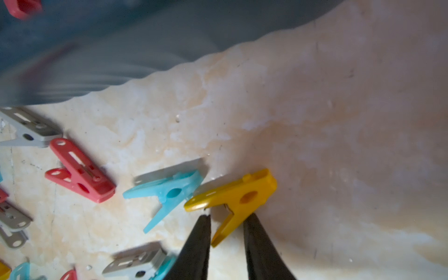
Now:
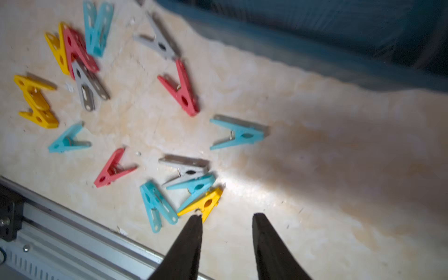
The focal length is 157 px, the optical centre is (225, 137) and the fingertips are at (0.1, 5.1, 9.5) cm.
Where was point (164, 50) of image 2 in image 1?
[32, 140]
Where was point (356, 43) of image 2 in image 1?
out of view
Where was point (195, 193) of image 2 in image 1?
out of view
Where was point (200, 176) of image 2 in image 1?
[154, 272]
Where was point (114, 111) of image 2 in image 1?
[43, 231]
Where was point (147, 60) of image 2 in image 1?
[38, 157]
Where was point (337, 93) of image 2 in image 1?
[266, 53]
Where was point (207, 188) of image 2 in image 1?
out of view
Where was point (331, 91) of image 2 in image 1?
[256, 55]
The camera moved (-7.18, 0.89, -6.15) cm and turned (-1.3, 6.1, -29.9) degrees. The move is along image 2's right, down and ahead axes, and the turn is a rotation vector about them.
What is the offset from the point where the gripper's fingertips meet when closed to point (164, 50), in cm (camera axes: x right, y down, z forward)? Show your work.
Match in image 1: (32, 140)
Lens distortion: small
With the camera's turn undone = (32, 140) rotated by (1.3, -6.1, 29.9) degrees = (13, 20)
Parallax in x = 13 - 164 = -151 px
Pixels from centre = 13 - 225 = -212 px
Depth = (focal length · move right - pixels from centre · move ahead) / parallax = (157 · (-7.18) - (-212) · (-6.15)) / (-151) = (-1127.26 - 1303.8) / (-151) = -2431.06 / (-151) = 16.1 cm
Right of the camera ≈ -6.3 cm
Down from the camera ≈ -8.4 cm
From the fingertips = (right, down, depth) - fingertips = (-6.3, -8.4, 16.1) - (0.1, 5.1, 9.5) = (-6.4, -13.5, 6.6) cm
Between the fingers? no
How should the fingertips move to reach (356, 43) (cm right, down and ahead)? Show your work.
Match in image 1: out of view, so can't triangulate
Depth ≈ 13.5 cm
Right of the camera ≈ 11.3 cm
Down from the camera ≈ -7.6 cm
From the fingertips = (right, down, depth) - fingertips = (11.3, -7.6, 13.5) - (0.1, 5.1, 9.5) = (11.2, -12.7, 4.0) cm
Between the fingers? no
